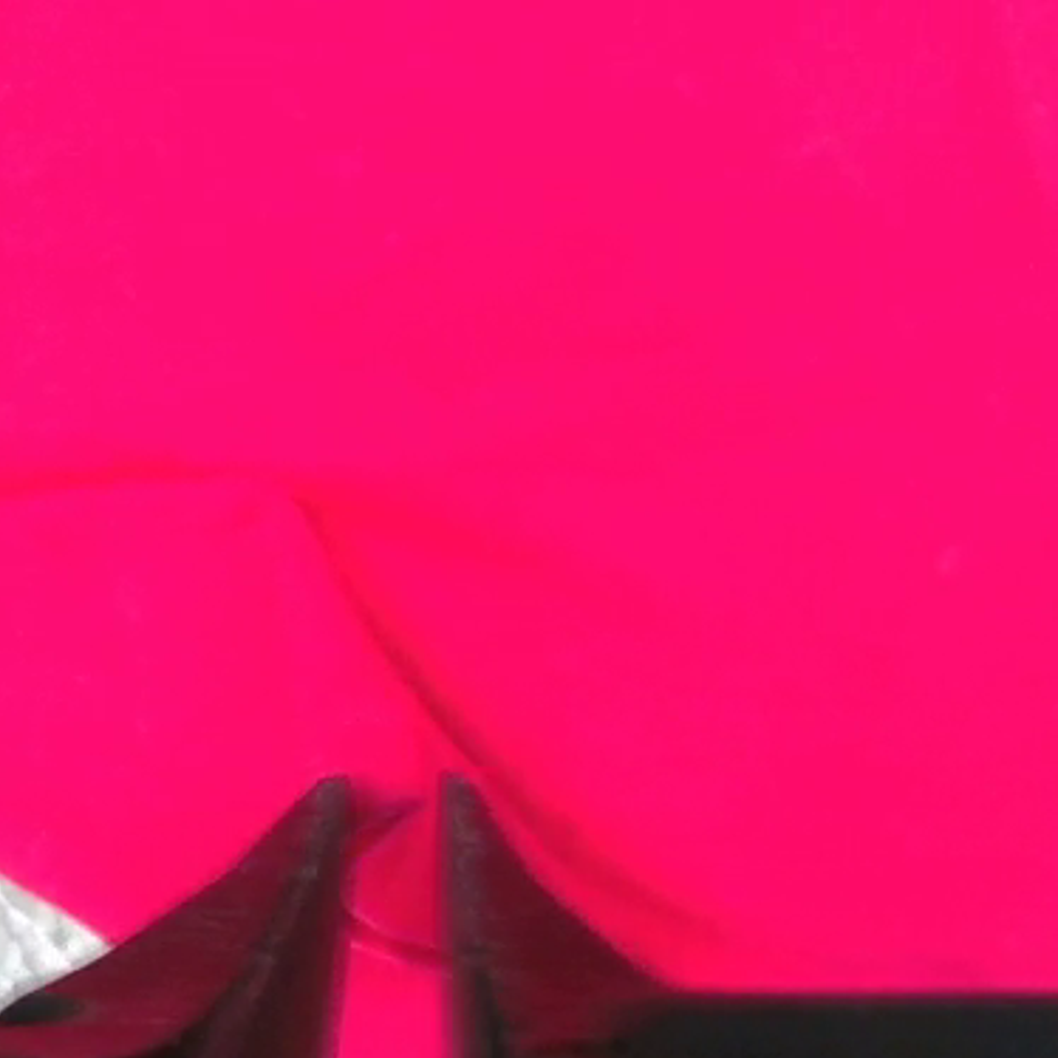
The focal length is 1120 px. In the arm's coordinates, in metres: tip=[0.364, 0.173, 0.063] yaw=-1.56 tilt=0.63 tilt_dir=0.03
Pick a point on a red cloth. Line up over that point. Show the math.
Red cloth: at (669, 414)
Going straight down, the gripper lands at: (406, 714)
Offset right in the image ≈ 0.044 m
Offset up in the image ≈ 0.051 m
Image right, in the arm's axes = (cos(yaw), sin(yaw)) = (cos(-1.56), sin(-1.56)) = (0.011, -1.000)
Image up, in the arm's axes = (-sin(yaw), cos(yaw)) = (1.000, 0.011)
Move = offset right × image right + offset up × image up = 0.044 × (0.011, -1.000) + 0.051 × (1.000, 0.011) = (0.051, -0.043) m
Target = tip + move = (0.364, 0.173) + (0.051, -0.043) = (0.415, 0.130) m
Distance to move = √(0.051² + (-0.043)²) = 0.067 m
Lined up to begin with (within 0.02 m)? 0.067 ≥ 0.02, so no
